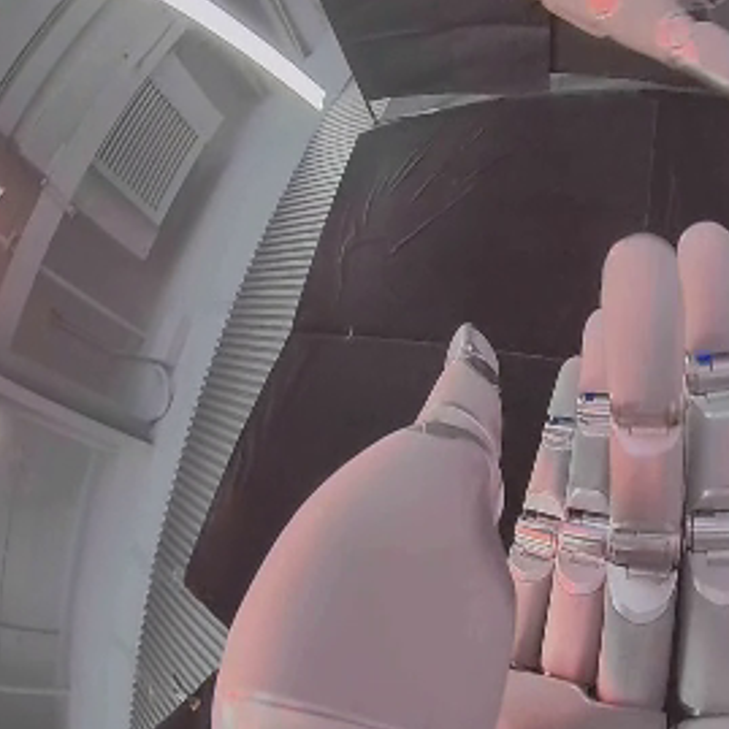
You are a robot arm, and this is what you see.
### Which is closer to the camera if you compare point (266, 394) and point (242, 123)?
point (266, 394)

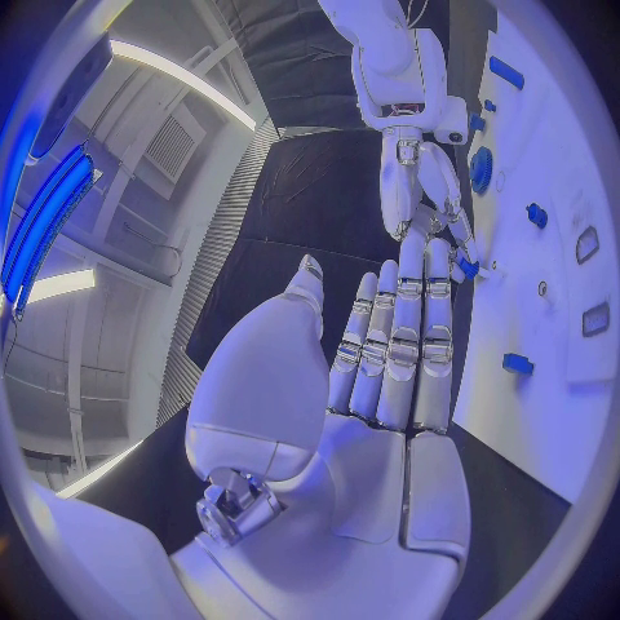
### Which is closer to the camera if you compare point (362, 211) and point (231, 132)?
point (362, 211)

